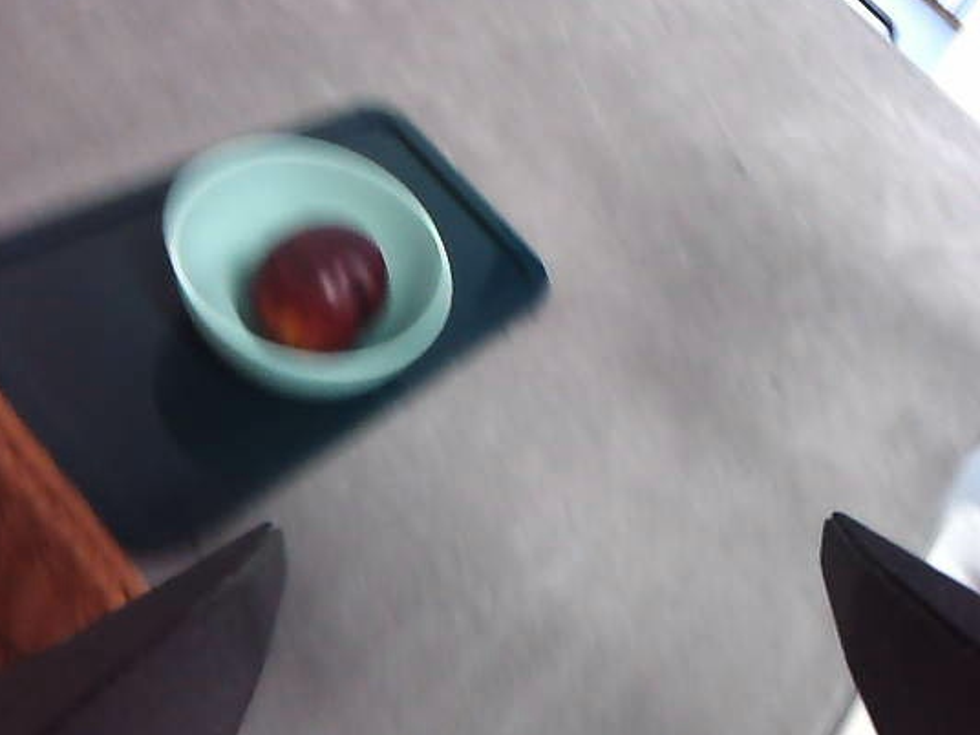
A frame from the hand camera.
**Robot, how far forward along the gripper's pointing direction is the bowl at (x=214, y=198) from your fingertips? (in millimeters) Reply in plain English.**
The axial distance from the jaws to the bowl at (x=214, y=198) is 268 millimeters.

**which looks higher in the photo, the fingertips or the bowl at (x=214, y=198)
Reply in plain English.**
In the photo, the bowl at (x=214, y=198) appears higher than the fingertips.

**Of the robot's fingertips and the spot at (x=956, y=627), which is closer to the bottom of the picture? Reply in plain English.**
The spot at (x=956, y=627) is closer to the bottom edge than the robot's fingertips.

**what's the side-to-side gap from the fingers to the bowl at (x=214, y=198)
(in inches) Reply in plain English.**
With respect to the gripper tips, the lateral displacement of the bowl at (x=214, y=198) is 6.1 inches left.

